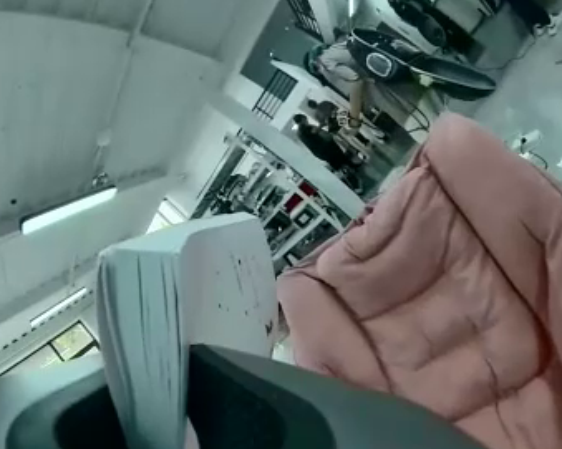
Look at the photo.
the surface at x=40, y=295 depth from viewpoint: 8.6 ft
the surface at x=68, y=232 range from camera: 8.5 ft
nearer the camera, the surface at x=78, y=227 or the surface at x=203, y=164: the surface at x=78, y=227
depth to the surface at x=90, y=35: 3.9 ft
